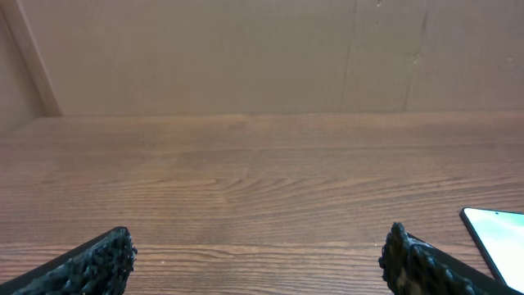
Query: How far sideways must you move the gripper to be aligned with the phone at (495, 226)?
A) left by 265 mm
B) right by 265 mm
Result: B)
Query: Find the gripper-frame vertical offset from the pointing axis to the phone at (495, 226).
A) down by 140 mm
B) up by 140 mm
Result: A)
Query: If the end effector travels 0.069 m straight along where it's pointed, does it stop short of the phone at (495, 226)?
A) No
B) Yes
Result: B)
